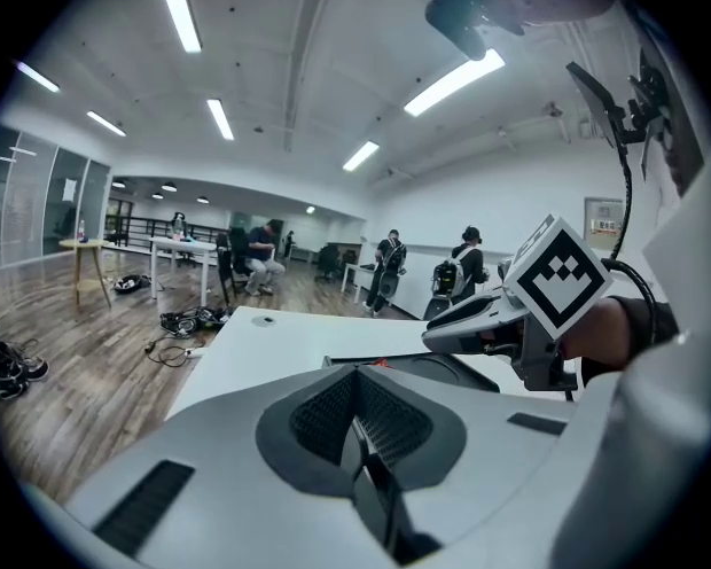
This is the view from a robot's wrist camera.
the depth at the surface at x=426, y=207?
10.4 ft.
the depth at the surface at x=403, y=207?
12.3 ft.
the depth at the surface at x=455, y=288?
5.7 ft.
